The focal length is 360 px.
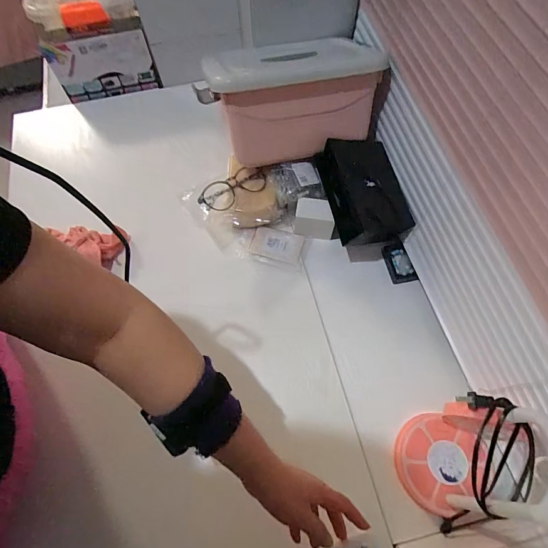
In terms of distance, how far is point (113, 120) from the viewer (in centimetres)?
92.3

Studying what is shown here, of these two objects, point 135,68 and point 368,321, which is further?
point 135,68

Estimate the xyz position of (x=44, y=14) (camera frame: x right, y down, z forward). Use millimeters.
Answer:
(-536, -605, 841)

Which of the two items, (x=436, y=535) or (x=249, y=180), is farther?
(x=249, y=180)

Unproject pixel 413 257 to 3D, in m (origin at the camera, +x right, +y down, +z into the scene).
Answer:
(0.244, -0.029, 0.630)

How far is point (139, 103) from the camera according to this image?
3.016 feet

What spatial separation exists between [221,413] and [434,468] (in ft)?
1.067

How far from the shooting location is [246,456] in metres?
0.384

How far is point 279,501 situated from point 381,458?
0.250 m

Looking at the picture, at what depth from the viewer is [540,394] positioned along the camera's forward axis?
0.428 m

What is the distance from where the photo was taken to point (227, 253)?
677 millimetres

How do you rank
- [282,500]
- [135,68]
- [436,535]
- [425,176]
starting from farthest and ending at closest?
[135,68] > [425,176] > [436,535] > [282,500]

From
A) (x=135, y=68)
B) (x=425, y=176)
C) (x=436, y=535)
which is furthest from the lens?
(x=135, y=68)

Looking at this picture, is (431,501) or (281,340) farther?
(281,340)

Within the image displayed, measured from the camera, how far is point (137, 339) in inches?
13.27

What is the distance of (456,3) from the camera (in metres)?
0.656

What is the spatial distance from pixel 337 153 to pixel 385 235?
0.169 meters

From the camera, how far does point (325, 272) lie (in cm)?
67.5

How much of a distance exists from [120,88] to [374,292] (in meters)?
0.794

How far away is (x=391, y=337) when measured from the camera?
25.05 inches

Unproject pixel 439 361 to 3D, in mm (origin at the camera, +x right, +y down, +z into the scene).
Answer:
(274, 144, 595)

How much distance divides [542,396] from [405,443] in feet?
0.606

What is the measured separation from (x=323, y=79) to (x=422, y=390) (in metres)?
0.520
